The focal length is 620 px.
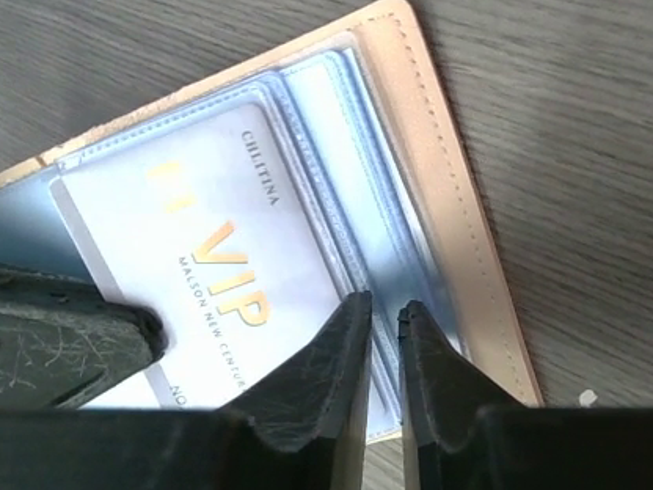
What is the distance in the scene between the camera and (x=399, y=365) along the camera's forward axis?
0.145 metres

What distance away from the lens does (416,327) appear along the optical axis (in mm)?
120

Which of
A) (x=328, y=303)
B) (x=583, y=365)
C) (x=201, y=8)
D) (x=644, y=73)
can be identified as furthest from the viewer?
(x=201, y=8)

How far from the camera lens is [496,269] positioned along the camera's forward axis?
13.5 centimetres

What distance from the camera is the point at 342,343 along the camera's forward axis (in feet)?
0.363

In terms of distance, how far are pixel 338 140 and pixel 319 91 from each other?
0.012 meters

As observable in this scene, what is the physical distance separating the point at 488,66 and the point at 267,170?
5.5 centimetres

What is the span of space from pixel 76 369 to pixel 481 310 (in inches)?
3.85

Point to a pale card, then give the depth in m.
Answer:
(206,253), 0.151 m

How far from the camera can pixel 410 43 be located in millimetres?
133

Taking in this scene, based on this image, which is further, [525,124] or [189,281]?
[189,281]

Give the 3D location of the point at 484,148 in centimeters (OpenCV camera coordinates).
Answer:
(3.5, -2.1, 13.2)

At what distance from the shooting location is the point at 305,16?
15.2 centimetres

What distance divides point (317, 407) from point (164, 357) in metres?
0.088

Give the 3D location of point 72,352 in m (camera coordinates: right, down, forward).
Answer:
(-0.060, 0.026, 0.154)

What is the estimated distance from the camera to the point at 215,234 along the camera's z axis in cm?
15.0

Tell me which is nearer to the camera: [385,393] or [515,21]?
[515,21]

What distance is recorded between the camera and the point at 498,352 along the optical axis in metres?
0.139
